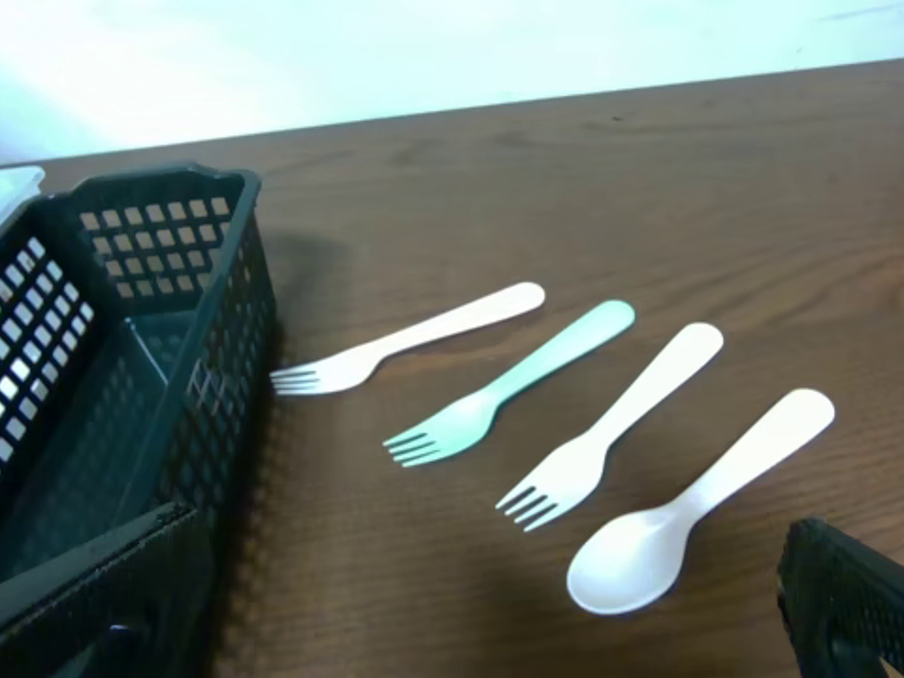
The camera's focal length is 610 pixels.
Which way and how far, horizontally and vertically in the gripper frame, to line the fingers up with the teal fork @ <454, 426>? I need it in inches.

0.7 inches left, 3.6 inches down

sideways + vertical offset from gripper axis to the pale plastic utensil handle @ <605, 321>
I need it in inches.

2.5 inches right, 2.5 inches down

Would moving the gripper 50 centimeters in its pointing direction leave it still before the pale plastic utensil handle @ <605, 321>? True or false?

false

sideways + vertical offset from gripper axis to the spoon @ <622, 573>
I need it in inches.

2.0 inches right, 4.3 inches down

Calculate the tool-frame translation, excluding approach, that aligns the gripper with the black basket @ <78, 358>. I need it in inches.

9.0 inches left, 3.1 inches down

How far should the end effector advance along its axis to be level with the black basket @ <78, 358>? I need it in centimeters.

~22.5 centimeters

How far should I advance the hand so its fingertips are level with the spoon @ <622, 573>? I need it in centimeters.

~10.5 centimeters

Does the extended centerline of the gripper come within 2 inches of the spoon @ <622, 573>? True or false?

false

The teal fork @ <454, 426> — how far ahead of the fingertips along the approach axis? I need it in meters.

~0.179 meters

